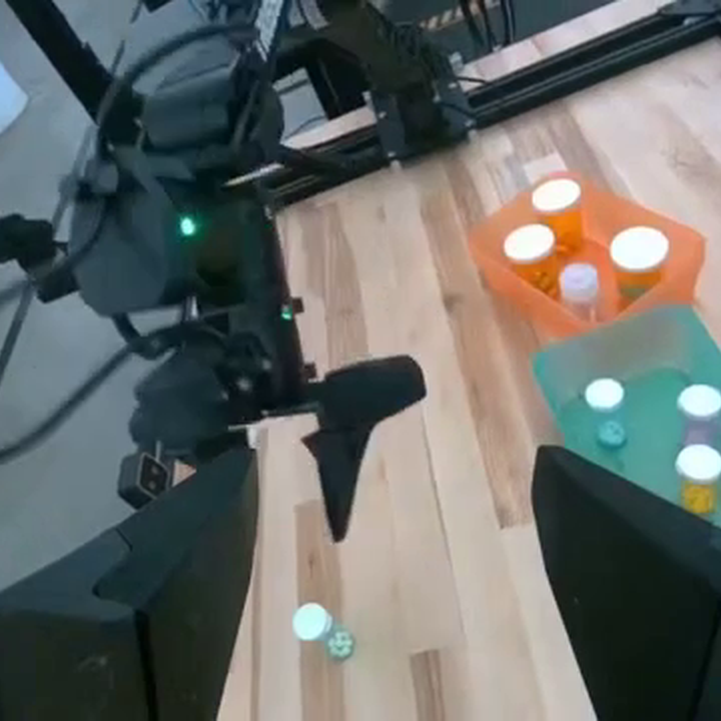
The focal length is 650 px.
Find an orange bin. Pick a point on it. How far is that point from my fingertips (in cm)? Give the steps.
Where the fingertips would meet: at (392, 475), depth ~ 10.9 cm
Orange bin: at (611, 213), depth ~ 60.7 cm
Forward = object depth - fingertip depth = 60.7 - 10.9 = 49.8 cm
Right of the fingertips ~ 25.7 cm
Down from the fingertips ~ -16.2 cm
Total distance = sqrt(forward**2 + right**2 + down**2) = sqrt(49.8**2 + 25.7**2 + (-16.2)**2) = 58.3 cm
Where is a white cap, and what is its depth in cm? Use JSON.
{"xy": [637, 247], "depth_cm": 54.4}
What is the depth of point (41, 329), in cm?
273.8
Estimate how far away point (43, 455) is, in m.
2.20
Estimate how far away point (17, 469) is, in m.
2.21
